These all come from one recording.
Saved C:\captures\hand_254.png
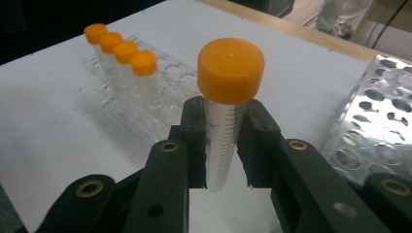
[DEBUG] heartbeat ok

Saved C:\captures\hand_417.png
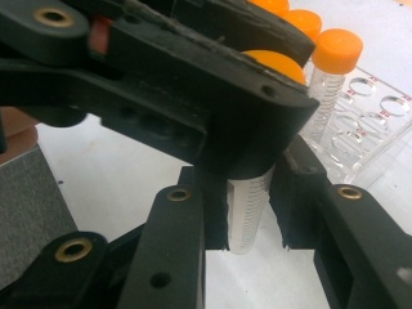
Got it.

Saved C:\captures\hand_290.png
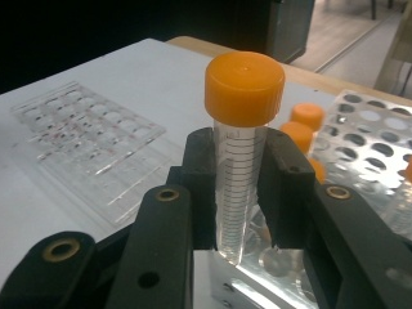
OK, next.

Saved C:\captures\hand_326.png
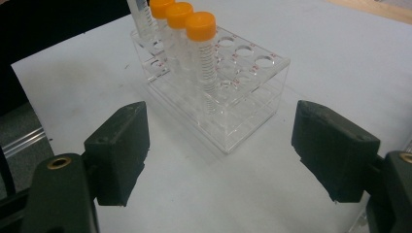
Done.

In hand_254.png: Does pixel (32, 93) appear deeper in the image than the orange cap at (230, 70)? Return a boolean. True
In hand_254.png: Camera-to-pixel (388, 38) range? Approx. 173.2 centimetres.
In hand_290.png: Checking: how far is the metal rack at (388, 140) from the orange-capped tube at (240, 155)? Approx. 21.9 centimetres.
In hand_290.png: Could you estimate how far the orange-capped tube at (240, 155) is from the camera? Approx. 8.0 centimetres.
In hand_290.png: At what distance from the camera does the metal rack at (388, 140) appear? Approx. 23.9 centimetres.
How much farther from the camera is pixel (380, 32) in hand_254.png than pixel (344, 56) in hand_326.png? 97.2 centimetres.
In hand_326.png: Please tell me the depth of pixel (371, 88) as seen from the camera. Approx. 25.2 centimetres.
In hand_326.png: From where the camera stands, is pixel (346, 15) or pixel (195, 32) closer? Pixel (195, 32).
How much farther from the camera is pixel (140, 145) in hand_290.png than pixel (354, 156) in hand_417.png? 10.6 centimetres.
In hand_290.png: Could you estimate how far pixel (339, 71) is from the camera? Approx. 206.3 centimetres.
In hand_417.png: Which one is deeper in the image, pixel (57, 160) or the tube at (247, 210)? Pixel (57, 160).
